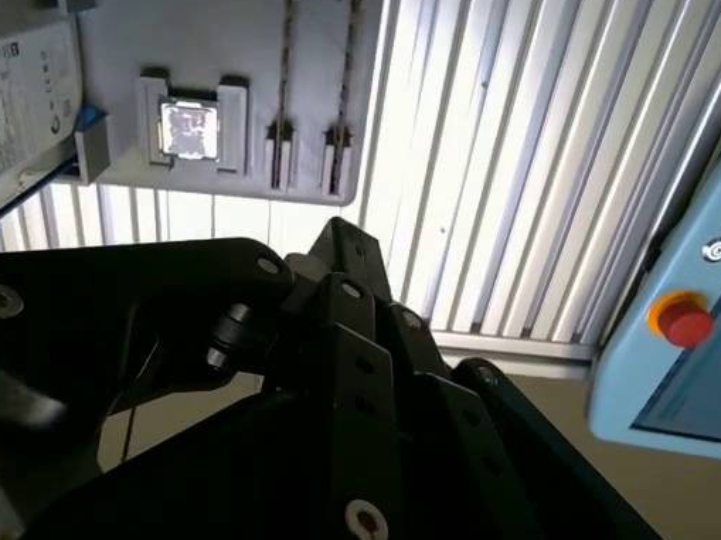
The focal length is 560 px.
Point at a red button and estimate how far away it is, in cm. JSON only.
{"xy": [684, 323], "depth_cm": 35.1}
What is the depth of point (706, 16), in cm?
31.3
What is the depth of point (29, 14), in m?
0.265
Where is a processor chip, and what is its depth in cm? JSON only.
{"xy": [187, 121], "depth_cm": 33.2}
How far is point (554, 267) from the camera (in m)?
0.399
